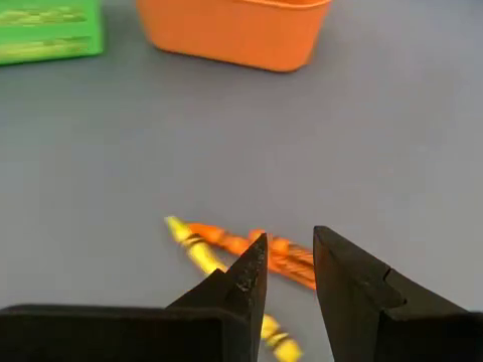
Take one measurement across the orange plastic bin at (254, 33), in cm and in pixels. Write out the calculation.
Actual span ~ 13.2 cm
Edges: (147, 35), (316, 35)
Span in the image = 316 - 147 = 169 px
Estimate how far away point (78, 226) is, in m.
0.170
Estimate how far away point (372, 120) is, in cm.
22.9
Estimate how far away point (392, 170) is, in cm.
20.2
